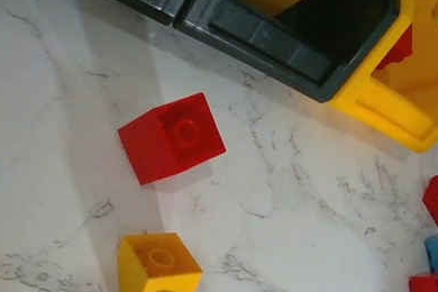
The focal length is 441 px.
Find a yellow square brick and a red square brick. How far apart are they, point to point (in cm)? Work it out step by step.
Yellow square brick: pixel (160, 274), depth ≈ 20.5 cm
Red square brick: pixel (172, 138), depth ≈ 20.5 cm
Gap across the image ≈ 6.3 cm
Depth gap = 20.5 - 20.5 = 0.0 cm
Distance = √(gap across the image² + depth gap²) = √(6.3² + 0.0²) = 6.3 cm
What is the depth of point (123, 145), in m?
0.23
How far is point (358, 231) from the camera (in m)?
0.34
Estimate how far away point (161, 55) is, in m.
0.25
